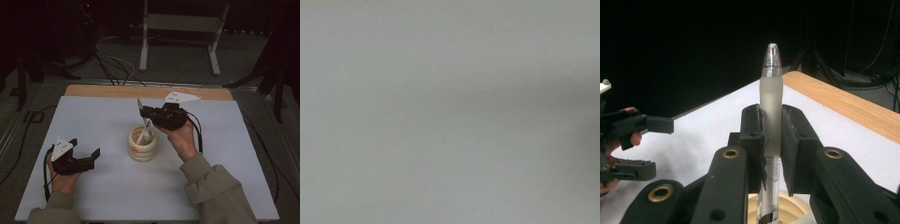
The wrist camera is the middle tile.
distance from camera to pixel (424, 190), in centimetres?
22.3 centimetres
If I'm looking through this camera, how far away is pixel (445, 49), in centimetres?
33.3 centimetres
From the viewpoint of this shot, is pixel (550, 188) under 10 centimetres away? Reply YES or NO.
NO
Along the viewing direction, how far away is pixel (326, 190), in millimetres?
216 millimetres
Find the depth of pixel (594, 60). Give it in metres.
0.347 metres
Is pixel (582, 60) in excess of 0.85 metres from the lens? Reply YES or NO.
NO
